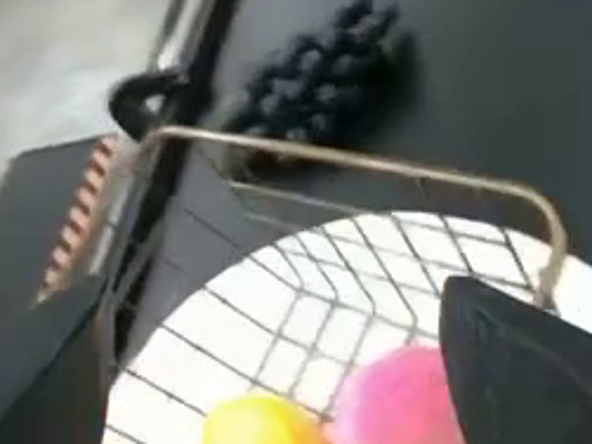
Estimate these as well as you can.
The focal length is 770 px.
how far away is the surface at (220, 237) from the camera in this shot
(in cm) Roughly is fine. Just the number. 50
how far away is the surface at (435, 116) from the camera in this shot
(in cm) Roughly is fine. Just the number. 46
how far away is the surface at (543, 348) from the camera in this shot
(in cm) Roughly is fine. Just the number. 8
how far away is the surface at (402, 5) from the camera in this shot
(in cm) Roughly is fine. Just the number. 52
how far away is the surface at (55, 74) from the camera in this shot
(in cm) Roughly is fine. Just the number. 258
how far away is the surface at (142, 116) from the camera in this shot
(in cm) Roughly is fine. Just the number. 60
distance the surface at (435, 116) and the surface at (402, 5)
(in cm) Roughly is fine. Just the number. 11
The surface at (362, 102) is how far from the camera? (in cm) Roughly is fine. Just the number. 49
